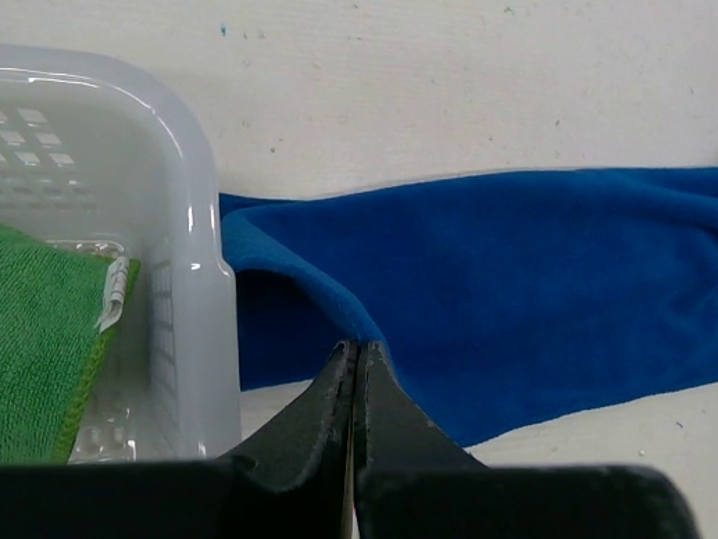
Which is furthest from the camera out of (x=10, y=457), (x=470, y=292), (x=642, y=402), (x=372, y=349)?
(x=642, y=402)

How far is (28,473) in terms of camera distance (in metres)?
0.04

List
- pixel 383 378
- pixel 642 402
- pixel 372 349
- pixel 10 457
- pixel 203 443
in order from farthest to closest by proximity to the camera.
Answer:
pixel 642 402 → pixel 10 457 → pixel 203 443 → pixel 372 349 → pixel 383 378

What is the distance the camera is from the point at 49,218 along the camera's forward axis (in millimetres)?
230

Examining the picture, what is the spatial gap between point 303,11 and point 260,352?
0.17 metres

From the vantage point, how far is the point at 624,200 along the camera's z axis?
0.29m

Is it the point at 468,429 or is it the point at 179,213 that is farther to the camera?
the point at 468,429

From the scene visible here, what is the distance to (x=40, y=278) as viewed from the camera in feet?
0.67

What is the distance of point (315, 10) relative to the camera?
27.8 cm

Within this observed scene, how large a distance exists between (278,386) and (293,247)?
0.07 meters

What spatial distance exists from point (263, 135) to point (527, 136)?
14.6cm

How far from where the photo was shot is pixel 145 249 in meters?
0.23

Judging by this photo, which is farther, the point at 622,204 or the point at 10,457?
the point at 622,204

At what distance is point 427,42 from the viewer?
290 millimetres

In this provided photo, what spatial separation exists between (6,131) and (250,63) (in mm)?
128

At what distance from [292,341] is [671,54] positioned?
29.1 centimetres

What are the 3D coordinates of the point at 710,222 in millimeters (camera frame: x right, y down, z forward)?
(206, -27, 302)

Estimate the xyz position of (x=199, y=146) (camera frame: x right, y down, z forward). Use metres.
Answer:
(-0.046, -0.036, 0.160)

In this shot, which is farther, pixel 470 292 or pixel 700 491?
pixel 700 491

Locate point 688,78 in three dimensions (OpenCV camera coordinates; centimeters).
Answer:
(20.8, -12.1, 32.5)

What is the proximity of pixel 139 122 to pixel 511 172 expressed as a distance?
0.625ft

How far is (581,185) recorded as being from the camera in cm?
28.3

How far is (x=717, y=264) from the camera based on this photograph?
0.30 m
